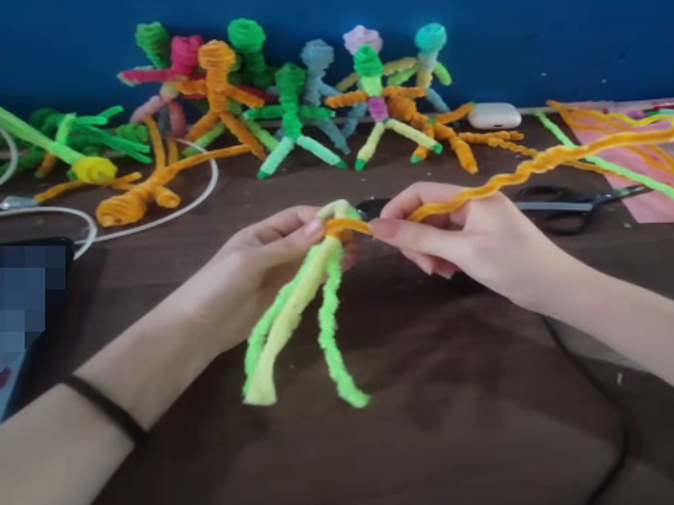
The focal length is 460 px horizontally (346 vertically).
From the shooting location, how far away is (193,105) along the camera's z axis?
42.5 cm

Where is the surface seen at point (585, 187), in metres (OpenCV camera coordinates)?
(0.211, -0.072, 0.368)

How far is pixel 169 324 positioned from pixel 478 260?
15.8 cm

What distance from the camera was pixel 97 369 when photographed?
0.247 metres

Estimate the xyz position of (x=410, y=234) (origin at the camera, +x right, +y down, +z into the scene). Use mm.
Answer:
(38, -13, 237)

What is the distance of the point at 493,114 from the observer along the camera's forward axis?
0.430m

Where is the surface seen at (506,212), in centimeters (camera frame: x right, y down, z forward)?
(8.7, -2.7, 23.0)

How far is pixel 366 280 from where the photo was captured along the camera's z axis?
32.4 cm

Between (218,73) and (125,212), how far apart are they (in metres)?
0.161

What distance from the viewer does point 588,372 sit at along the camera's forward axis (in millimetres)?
270

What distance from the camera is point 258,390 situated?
8.71 inches

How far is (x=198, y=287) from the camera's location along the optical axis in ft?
0.846

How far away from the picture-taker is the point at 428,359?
0.924ft

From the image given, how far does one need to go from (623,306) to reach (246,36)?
35.8 cm

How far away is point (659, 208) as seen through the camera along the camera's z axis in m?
0.351
